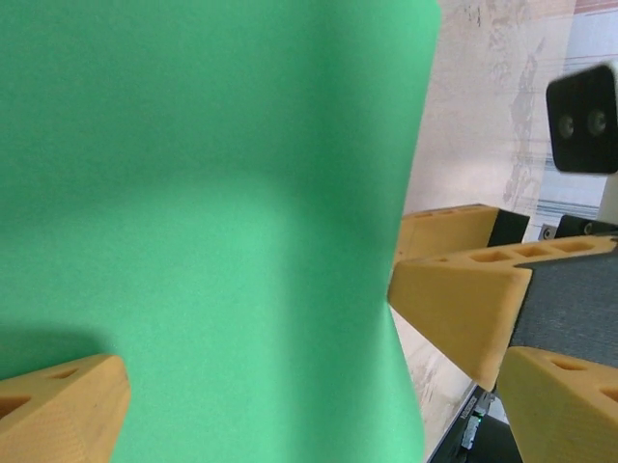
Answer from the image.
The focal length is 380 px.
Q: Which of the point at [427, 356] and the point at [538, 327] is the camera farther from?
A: The point at [427, 356].
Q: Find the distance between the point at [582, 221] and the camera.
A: 0.151 meters.
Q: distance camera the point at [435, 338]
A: 0.113 meters.
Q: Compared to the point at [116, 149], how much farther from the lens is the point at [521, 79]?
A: 0.270 meters.
